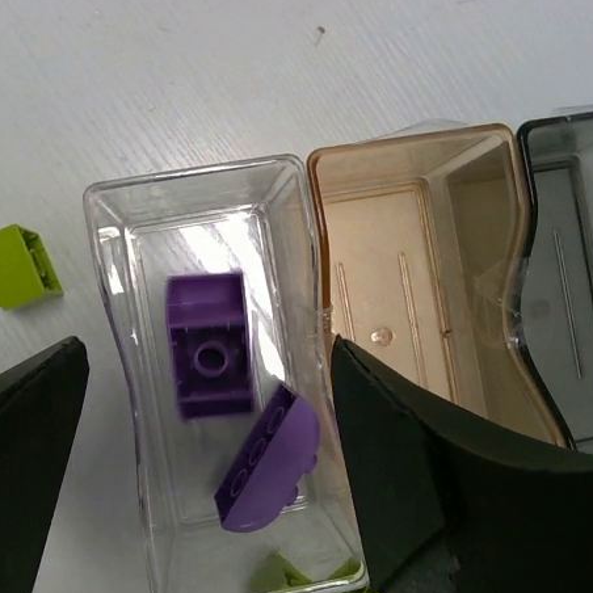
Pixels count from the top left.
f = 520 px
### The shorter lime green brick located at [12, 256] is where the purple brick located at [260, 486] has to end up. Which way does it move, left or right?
left

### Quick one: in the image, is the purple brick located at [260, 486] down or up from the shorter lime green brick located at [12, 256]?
down

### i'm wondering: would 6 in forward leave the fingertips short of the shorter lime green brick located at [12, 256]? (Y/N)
N

